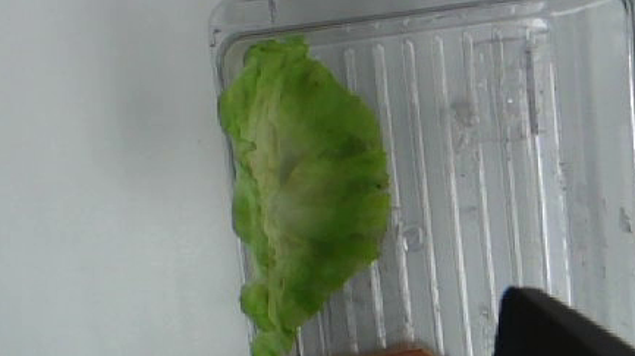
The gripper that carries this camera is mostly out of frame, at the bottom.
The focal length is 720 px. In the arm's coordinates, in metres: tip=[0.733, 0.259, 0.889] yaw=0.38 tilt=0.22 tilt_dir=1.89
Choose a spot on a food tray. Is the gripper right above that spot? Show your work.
Food tray: pixel (500, 75)
Going straight down, the gripper lands at: (232, 219)
Error right in the picture ≈ 0.102 m
Error up in the picture ≈ 0.041 m
Picture right, in the arm's axes = (cos(yaw), sin(yaw)) = (cos(0.38), sin(0.38)) = (0.929, 0.371)
Picture up, in the arm's axes = (-sin(yaw), cos(yaw)) = (-0.371, 0.929)
Move = error right * picture right + error up * picture up = 0.102 * (0.929, 0.371) + 0.041 * (-0.371, 0.929) = (0.080, 0.076) m
New position = tip + move = (0.733, 0.259) + (0.080, 0.076) = (0.813, 0.335) m
Length of the move = sqrt(0.080^2 + 0.076^2) = 0.110 m
Lined up (within 0.02 m)? 0.110 >= 0.02, so no
